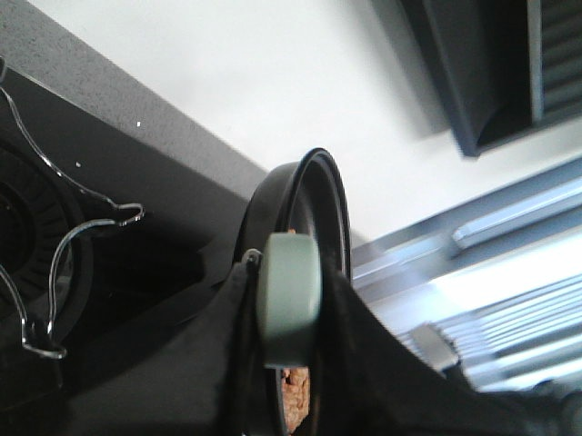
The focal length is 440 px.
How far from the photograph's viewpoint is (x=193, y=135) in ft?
2.003

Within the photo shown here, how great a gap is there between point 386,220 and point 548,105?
49.8cm

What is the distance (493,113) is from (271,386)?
0.703m

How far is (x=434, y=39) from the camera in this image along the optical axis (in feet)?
1.649

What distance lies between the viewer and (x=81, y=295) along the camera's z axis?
1.060ft

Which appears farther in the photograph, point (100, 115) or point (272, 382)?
point (100, 115)

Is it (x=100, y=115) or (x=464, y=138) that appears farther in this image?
(x=464, y=138)

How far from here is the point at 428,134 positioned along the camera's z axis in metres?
0.814

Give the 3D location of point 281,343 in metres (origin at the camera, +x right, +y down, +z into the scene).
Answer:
(-0.002, 0.033, 0.100)

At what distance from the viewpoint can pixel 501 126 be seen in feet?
2.393

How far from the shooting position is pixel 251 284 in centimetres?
11.4

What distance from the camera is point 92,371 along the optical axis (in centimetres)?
31.6

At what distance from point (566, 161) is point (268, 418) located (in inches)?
44.42

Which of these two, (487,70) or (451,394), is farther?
(487,70)

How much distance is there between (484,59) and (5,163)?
0.564m

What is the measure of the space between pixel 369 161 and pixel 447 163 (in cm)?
19.6

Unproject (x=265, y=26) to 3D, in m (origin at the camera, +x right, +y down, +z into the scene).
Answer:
(-0.031, -0.197, 0.516)

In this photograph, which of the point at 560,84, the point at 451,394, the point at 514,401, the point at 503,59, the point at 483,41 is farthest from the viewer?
the point at 560,84

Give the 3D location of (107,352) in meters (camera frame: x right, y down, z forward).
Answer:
(-0.137, 0.115, 0.333)

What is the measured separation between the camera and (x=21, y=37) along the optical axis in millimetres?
400

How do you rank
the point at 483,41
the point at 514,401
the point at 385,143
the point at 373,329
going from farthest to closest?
the point at 385,143 → the point at 483,41 → the point at 514,401 → the point at 373,329

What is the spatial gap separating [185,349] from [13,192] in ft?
0.870

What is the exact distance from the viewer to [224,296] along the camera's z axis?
0.102m
